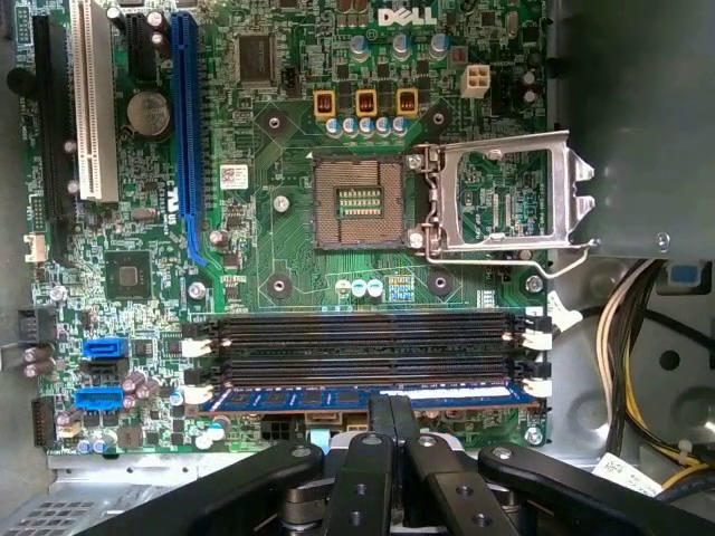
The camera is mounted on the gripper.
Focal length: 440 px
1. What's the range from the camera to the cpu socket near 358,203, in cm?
approximately 20.4 centimetres
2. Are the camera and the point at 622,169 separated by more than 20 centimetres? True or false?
false
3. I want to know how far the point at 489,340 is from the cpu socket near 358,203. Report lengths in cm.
approximately 8.7 centimetres
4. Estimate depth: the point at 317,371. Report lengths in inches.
approximately 8.1 inches
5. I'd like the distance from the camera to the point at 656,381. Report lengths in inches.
approximately 8.5 inches
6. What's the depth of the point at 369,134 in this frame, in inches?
approximately 7.8 inches
